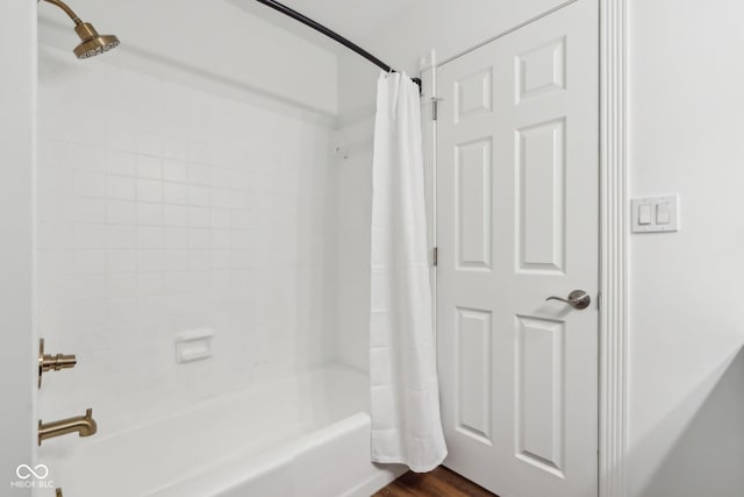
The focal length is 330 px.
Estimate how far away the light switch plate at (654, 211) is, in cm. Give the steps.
Endpoints: (631, 213), (678, 213)
Real span ≈ 14.8 cm
Span in the image = 678 - 631 = 47 px
Distance from the camera = focal length · real span / span in the image = 330 · 14.8 / 47 = 103.9 cm
